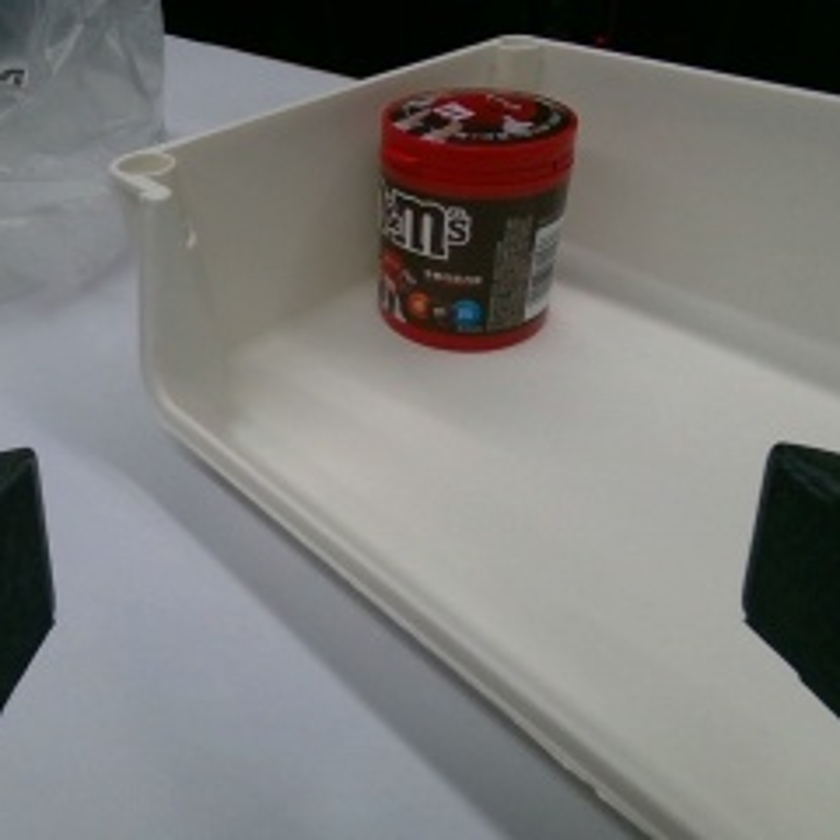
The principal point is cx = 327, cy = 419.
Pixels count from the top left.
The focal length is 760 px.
Q1. how far is the jar from the camera along each axis (x right, y down, z forward)? give three numbers in cm.
A1. [4.9, -6.5, 24.8]

